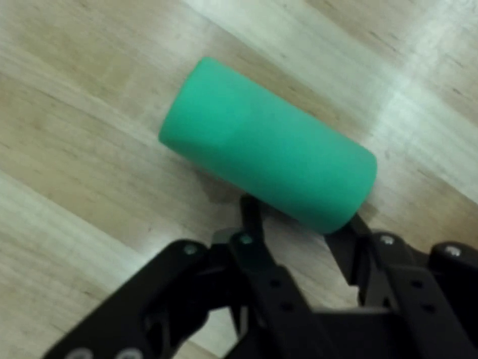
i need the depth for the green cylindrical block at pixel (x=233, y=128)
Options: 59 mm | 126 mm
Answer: 126 mm
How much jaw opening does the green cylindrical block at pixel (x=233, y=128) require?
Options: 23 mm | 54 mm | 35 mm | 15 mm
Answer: 35 mm
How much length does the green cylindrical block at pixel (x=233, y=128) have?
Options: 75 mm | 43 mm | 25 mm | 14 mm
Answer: 75 mm
